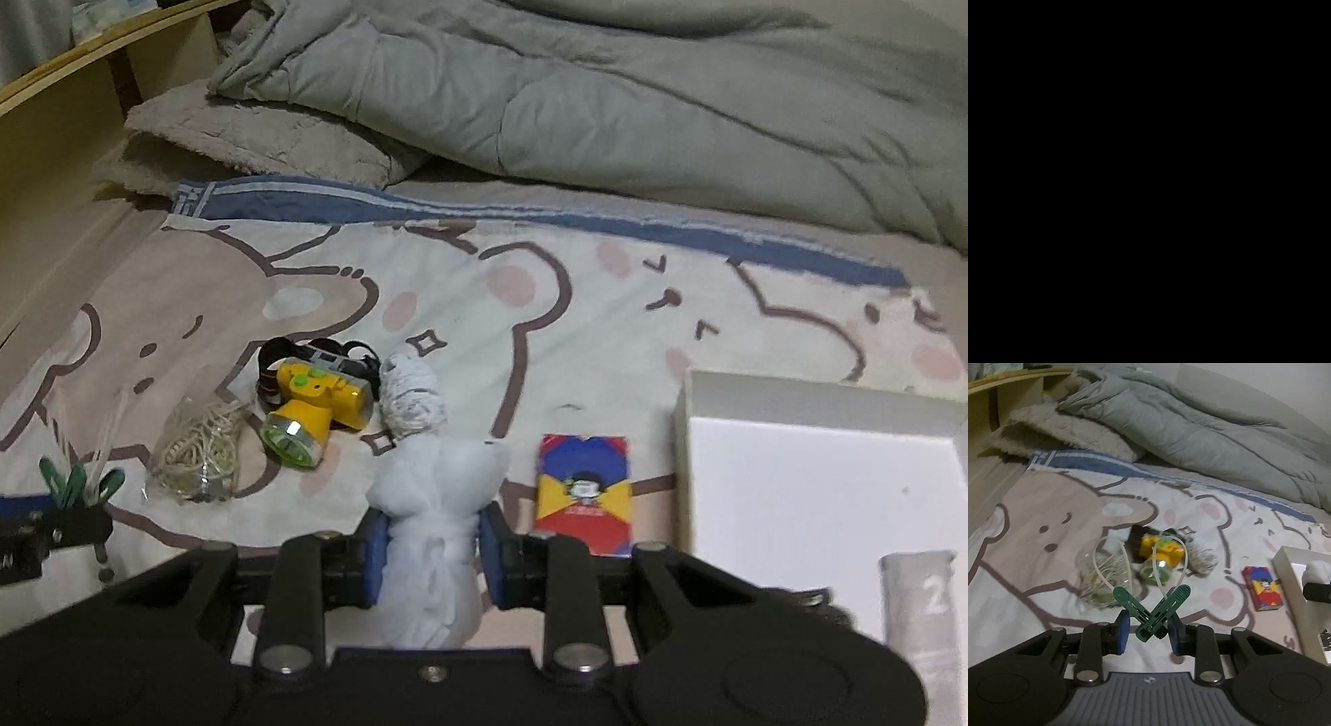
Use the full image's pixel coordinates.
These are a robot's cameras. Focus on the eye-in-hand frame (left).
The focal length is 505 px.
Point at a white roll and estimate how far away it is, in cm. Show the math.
Pixel: (414, 395)
Edges: (378, 403), (439, 386)
Size in the image = sqrt((439 - 378)**2 + (403 - 386)**2) = 63 px
Physical size ~ 4.5 cm
Depth = focal length * physical size / size in the image = 505 * 4.5 / 63 = 36.1 cm
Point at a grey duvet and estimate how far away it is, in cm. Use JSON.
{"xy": [597, 88], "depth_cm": 57.2}
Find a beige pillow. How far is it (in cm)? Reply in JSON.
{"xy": [252, 135], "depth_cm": 57.0}
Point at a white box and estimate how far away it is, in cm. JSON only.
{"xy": [820, 495], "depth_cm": 28.4}
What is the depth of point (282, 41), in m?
0.51
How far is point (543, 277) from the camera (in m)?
0.45
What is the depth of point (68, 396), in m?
0.40
